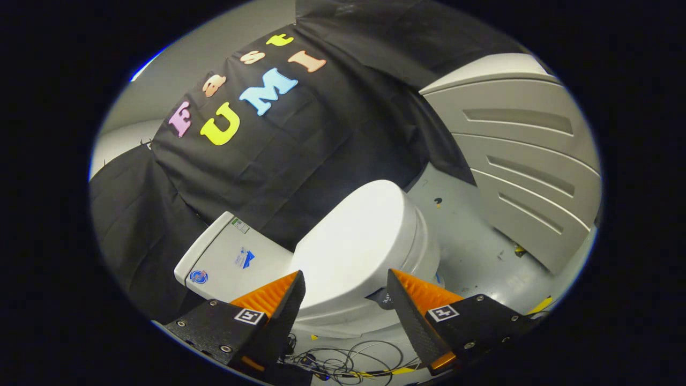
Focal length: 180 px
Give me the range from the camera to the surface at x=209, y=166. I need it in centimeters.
94.6 centimeters.

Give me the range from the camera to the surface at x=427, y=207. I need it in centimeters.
86.9 centimeters.

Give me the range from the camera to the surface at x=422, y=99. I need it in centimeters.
78.0 centimeters.

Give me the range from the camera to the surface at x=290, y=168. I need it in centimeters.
104.7 centimeters.

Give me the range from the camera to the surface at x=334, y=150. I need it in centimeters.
105.0 centimeters.

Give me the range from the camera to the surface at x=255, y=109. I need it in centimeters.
91.7 centimeters.

